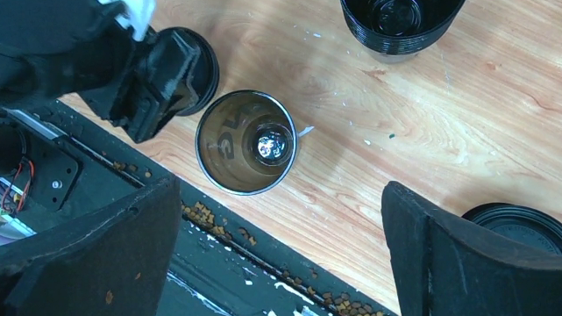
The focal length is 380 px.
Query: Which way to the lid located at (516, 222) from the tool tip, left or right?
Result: right
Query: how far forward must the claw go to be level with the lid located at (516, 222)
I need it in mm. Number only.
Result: 61
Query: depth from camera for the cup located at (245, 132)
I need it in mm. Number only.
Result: 379
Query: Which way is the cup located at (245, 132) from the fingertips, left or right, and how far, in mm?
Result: 44 left
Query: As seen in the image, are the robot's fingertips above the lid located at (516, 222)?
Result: yes
